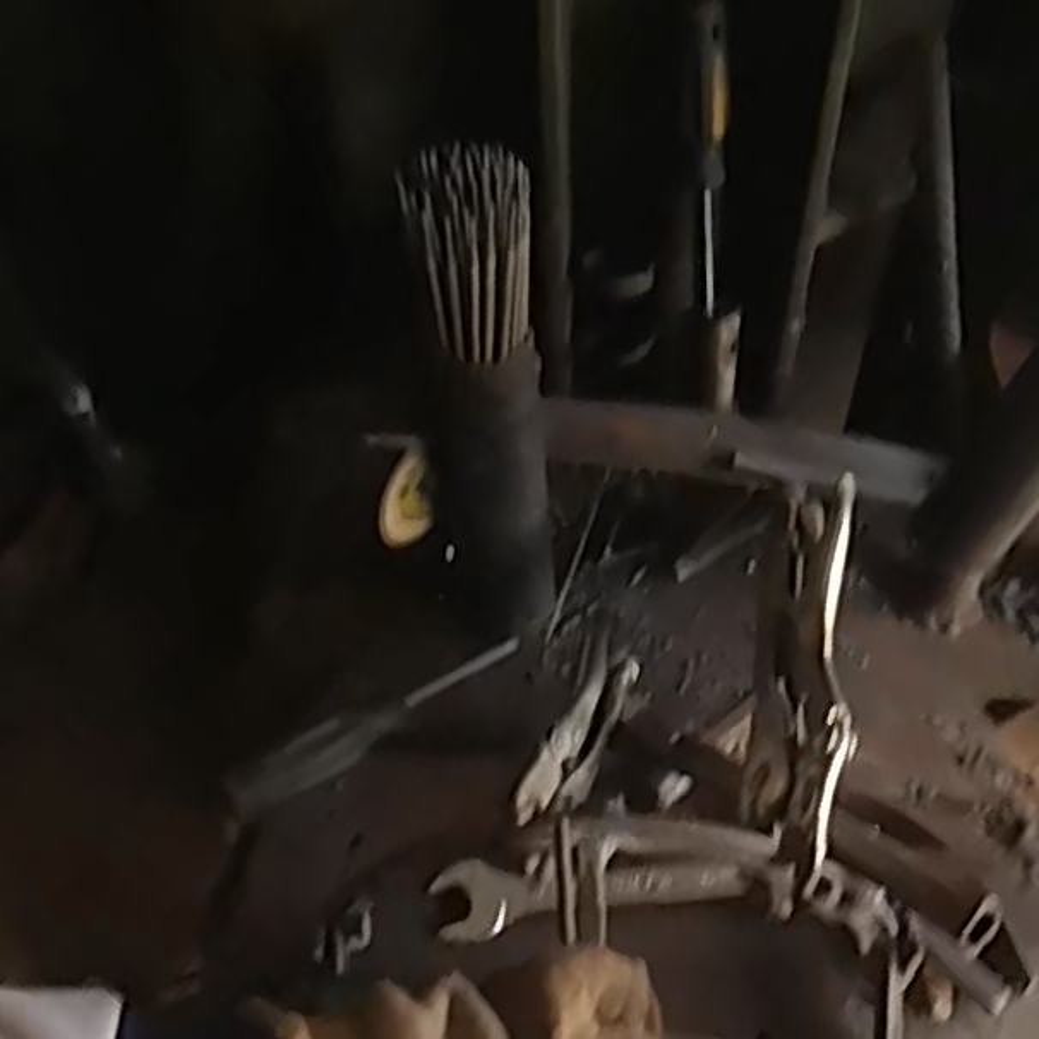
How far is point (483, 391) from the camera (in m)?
0.517
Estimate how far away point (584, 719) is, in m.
0.496
